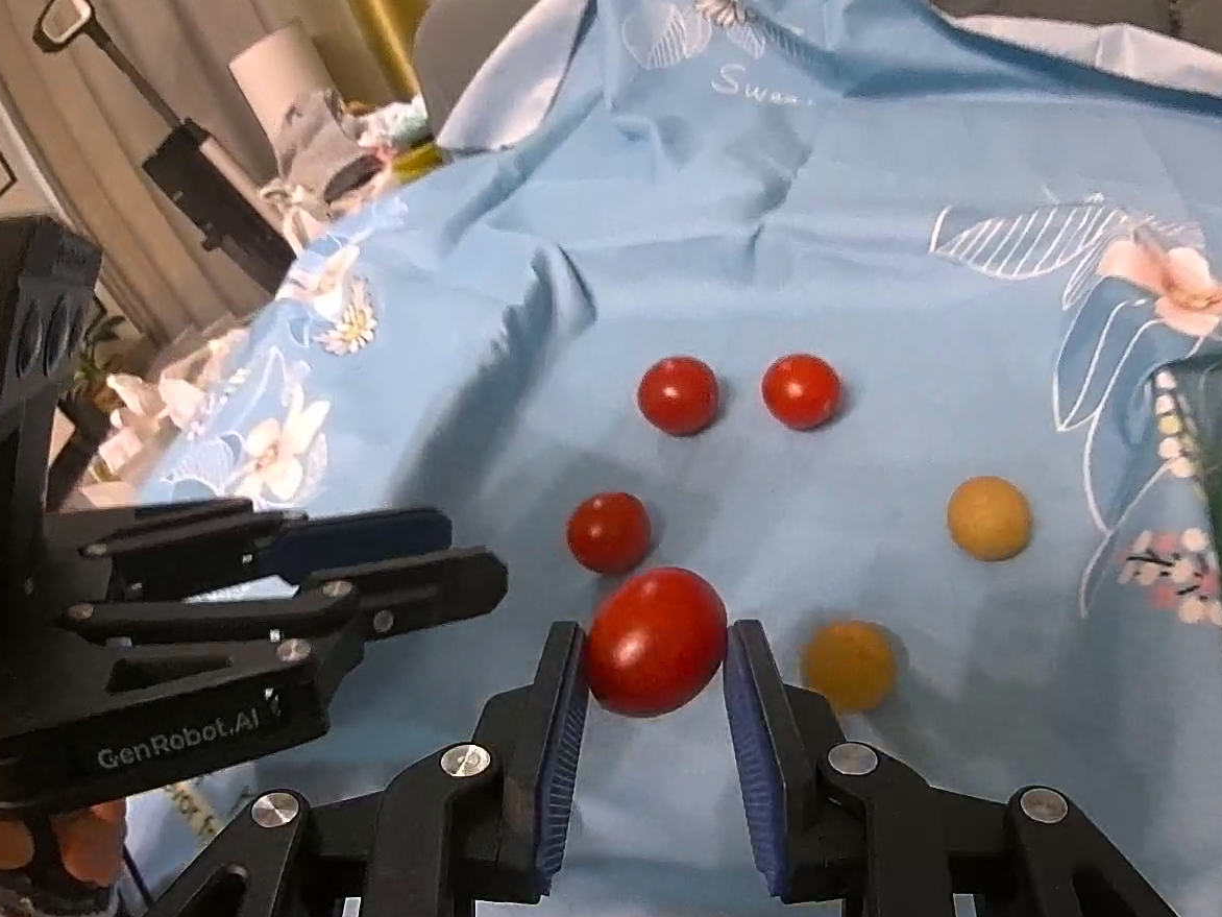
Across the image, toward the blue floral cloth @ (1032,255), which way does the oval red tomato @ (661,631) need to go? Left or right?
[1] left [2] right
[2] right
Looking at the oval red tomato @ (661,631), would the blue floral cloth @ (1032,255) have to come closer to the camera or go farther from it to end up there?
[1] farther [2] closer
[2] closer
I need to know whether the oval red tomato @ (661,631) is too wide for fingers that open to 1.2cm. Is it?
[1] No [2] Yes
[2] Yes
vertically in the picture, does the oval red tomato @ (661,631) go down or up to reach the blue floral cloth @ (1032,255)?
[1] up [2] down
[1] up
